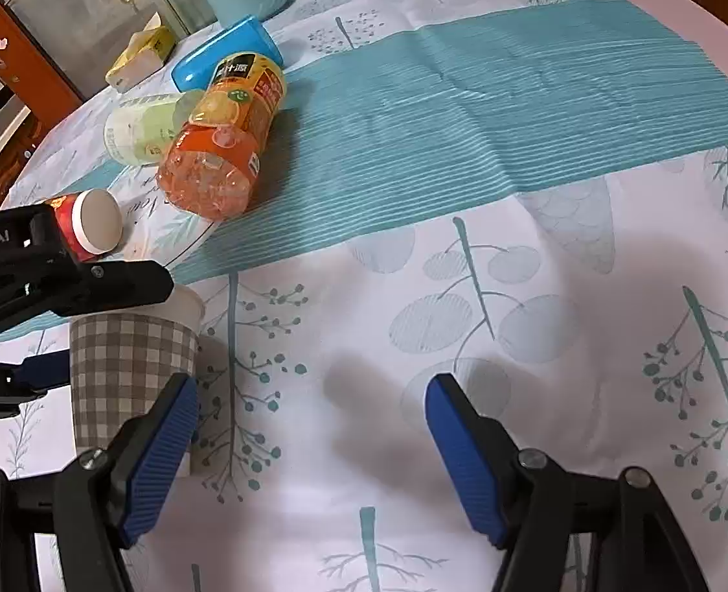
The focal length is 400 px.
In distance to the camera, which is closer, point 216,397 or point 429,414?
point 429,414

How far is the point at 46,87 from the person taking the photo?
572 mm

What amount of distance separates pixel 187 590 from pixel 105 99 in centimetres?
76.5

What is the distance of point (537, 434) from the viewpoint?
0.441ft

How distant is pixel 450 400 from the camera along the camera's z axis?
0.107m

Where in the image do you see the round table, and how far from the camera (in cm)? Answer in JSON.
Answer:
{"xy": [537, 282], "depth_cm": 16.4}

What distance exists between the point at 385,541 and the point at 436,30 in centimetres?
37.4

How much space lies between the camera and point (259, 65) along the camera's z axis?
0.819 feet

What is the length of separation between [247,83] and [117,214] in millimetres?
155

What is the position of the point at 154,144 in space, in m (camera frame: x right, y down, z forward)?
(-0.169, -0.123, 0.274)

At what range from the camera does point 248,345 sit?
0.193 m

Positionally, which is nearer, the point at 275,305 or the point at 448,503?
the point at 448,503

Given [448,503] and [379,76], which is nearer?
[448,503]

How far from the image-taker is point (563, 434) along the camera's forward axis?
0.430 ft

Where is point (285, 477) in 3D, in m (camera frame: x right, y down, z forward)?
(-0.031, 0.077, 0.153)

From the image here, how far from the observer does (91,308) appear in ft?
0.382

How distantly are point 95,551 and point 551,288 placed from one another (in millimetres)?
178

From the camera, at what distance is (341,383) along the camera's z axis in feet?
0.555
